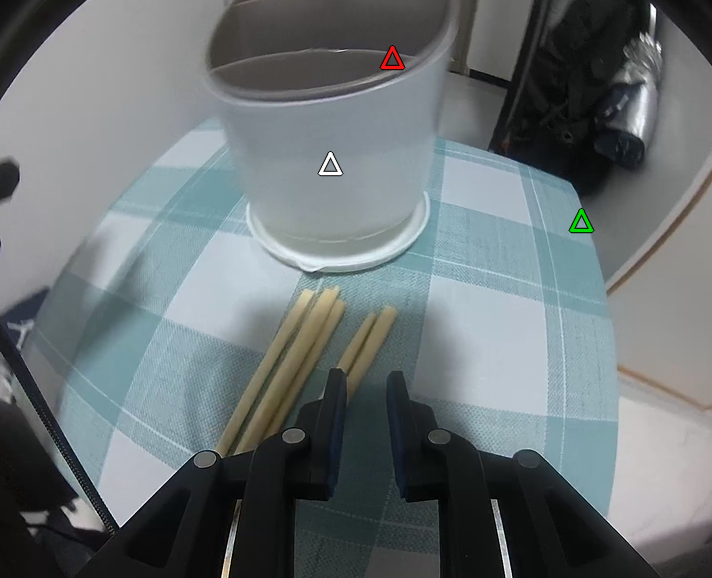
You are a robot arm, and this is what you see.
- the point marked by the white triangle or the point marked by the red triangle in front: The point marked by the red triangle.
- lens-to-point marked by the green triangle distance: 8.2 inches.
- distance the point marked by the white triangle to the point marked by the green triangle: 9.4 inches.
